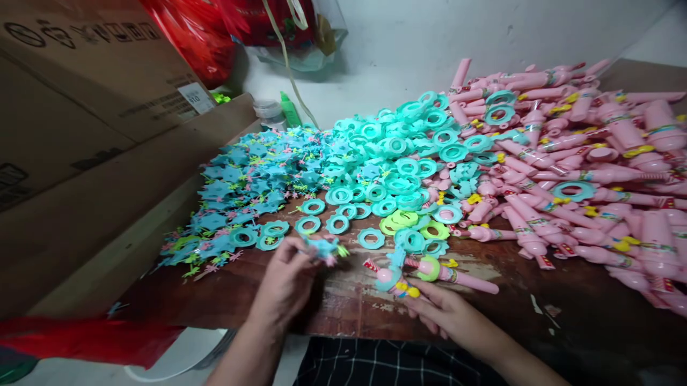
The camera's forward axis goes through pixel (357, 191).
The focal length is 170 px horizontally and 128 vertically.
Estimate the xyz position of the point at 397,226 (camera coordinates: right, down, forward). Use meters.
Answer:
(0.088, 0.101, 0.368)

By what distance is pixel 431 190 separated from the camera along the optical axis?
0.41m

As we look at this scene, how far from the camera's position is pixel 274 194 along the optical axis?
1.359ft

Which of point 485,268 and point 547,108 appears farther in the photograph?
point 547,108

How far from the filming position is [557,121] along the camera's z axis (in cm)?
38.7

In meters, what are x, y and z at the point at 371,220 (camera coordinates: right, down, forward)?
(0.033, 0.095, 0.412)

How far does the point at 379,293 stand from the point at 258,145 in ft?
1.70

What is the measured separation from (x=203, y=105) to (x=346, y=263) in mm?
626

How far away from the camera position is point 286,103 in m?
0.60

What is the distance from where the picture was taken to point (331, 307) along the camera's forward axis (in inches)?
11.35

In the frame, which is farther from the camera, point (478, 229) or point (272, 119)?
point (272, 119)

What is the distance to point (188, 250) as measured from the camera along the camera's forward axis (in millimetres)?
332

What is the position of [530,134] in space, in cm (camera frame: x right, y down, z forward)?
(39.3, -17.1, 38.3)

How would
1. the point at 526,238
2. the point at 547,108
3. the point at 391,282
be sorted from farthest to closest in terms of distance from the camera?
1. the point at 547,108
2. the point at 526,238
3. the point at 391,282

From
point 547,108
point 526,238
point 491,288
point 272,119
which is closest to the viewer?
point 491,288

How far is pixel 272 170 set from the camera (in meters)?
0.36

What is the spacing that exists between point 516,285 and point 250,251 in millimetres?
525

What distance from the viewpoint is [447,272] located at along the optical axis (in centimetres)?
29.2

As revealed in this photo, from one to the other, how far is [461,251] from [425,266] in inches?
4.42

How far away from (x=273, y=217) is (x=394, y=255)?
1.032 ft

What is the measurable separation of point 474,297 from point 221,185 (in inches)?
23.17

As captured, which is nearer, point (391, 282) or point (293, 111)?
point (391, 282)

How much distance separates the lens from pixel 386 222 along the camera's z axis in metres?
0.39
